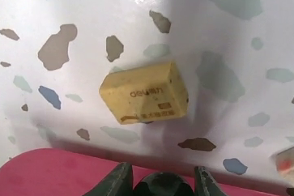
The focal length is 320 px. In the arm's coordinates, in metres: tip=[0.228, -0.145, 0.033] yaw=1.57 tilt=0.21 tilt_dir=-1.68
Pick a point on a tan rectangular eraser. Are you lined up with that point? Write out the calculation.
Tan rectangular eraser: pixel (143, 92)
Spot straight below the gripper: (163, 168)
Error right in the picture ≈ -0.009 m
Error up in the picture ≈ 0.039 m
Picture right, in the arm's axes = (cos(yaw), sin(yaw)) = (cos(1.57), sin(1.57)) = (0.001, 1.000)
Picture up, in the arm's axes = (-sin(yaw), cos(yaw)) = (-1.000, 0.001)
Move = error right · picture right + error up · picture up = -0.009 · (0.001, 1.000) + 0.039 · (-1.000, 0.001) = (-0.039, -0.009) m
New position = tip + move = (0.228, -0.145) + (-0.039, -0.009) = (0.189, -0.154) m
Distance to move = √((-0.039)² + (-0.009)²) = 0.040 m
Lined up (within 0.02 m)? 0.040 ≥ 0.02, so no
